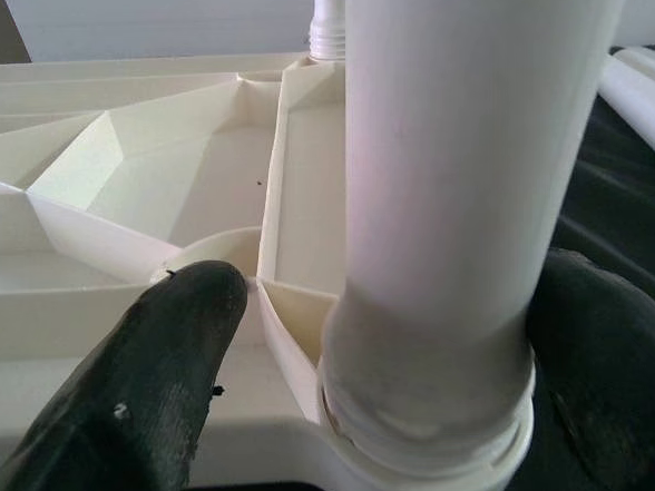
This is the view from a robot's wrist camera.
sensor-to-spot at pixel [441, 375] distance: 8 cm
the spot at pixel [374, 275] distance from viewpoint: 7 cm
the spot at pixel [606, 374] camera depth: 7 cm
